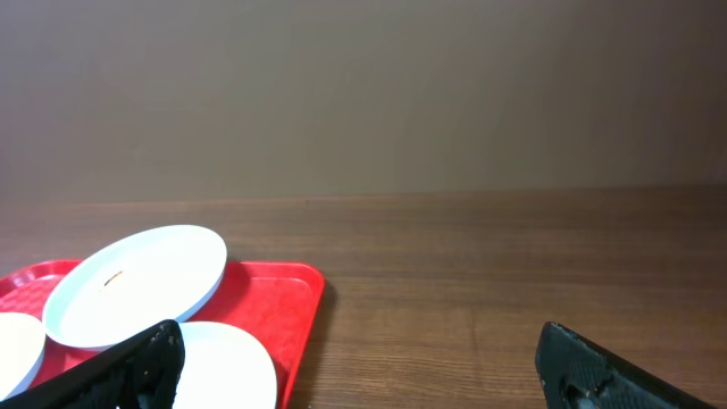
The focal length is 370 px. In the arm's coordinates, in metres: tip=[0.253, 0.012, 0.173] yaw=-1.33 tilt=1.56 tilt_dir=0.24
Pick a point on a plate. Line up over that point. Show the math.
Plate: at (144, 283)
Where the gripper would land: below the picture
Gap right in the picture ≈ -0.265 m
Gap up in the picture ≈ 0.271 m
Picture right, in the arm's axes = (cos(yaw), sin(yaw)) = (cos(-1.33), sin(-1.33)) = (0.238, -0.971)
Picture up, in the arm's axes = (-sin(yaw), cos(yaw)) = (0.971, 0.238)
Move = gap right · picture right + gap up · picture up = -0.265 · (0.238, -0.971) + 0.271 · (0.971, 0.238) = (0.200, 0.322) m
Goal = tip + move = (0.253, 0.012) + (0.200, 0.322) = (0.453, 0.334) m
Distance to move = √(0.200² + 0.322²) = 0.379 m
Lined up before the move (within 0.02 m)? 0.379 ≥ 0.02, so no
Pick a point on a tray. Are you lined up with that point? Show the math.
Tray: at (266, 299)
Where the gripper would land: below the picture
Gap right in the picture ≈ -0.114 m
Gap up in the picture ≈ 0.240 m
Picture right, in the arm's axes = (cos(yaw), sin(yaw)) = (cos(-1.33), sin(-1.33)) = (0.238, -0.971)
Picture up, in the arm's axes = (-sin(yaw), cos(yaw)) = (0.971, 0.238)
Move = gap right · picture right + gap up · picture up = -0.114 · (0.238, -0.971) + 0.240 · (0.971, 0.238) = (0.206, 0.168) m
Goal = tip + move = (0.253, 0.012) + (0.206, 0.168) = (0.459, 0.180) m
Distance to move = √(0.206² + 0.168²) = 0.266 m
Lined up (within 0.02 m)? 0.266 ≥ 0.02, so no
